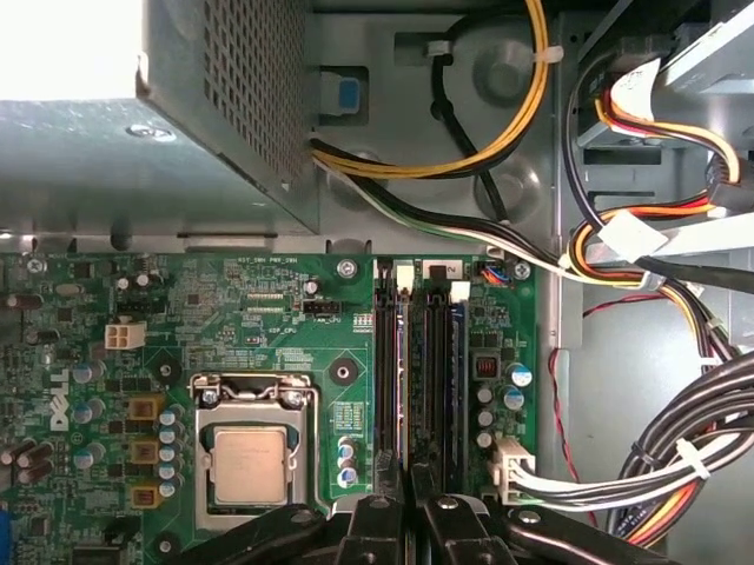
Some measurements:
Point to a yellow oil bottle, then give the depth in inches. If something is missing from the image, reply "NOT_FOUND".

NOT_FOUND

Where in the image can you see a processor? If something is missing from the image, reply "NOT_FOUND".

<250, 463>

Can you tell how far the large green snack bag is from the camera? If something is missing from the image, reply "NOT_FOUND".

NOT_FOUND

